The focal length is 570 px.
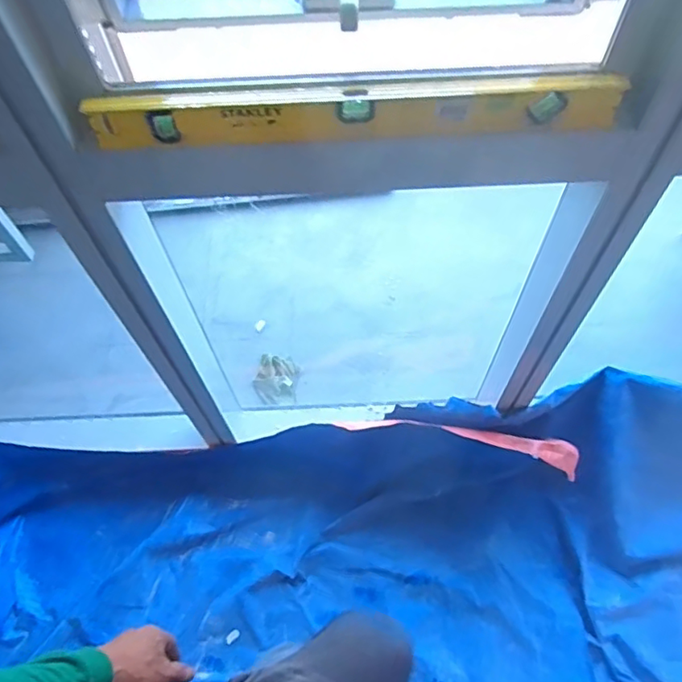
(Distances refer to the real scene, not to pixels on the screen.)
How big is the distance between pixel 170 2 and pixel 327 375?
1.148m

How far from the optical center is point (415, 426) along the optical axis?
1.397 meters

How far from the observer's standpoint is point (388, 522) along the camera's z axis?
1469 mm

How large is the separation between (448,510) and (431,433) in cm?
22.3

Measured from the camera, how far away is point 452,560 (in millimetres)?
1432

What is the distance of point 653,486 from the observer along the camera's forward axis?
4.611 ft

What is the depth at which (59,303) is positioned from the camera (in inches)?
74.38

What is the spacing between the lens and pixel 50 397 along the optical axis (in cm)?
178.2

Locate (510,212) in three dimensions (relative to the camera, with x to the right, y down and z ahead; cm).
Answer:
(49.8, -37.6, 169.3)

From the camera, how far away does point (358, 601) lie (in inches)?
54.27

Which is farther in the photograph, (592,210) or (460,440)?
(460,440)

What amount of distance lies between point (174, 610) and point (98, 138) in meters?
1.156

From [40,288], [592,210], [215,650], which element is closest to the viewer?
[592,210]

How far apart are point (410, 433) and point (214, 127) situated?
3.076ft

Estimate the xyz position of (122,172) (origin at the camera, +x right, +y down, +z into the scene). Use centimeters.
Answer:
(-27.4, -21.0, 73.6)

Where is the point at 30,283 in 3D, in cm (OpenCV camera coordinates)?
(-98.4, -18.0, 183.8)

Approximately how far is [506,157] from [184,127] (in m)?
0.384

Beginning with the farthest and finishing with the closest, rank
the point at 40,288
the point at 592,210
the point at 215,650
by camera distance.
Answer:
the point at 40,288 → the point at 215,650 → the point at 592,210

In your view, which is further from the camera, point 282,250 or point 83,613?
point 282,250

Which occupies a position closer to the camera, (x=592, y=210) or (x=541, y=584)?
(x=592, y=210)

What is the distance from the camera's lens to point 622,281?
2.067 meters

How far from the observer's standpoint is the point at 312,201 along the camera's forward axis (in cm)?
206.4

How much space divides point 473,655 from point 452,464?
0.454 m
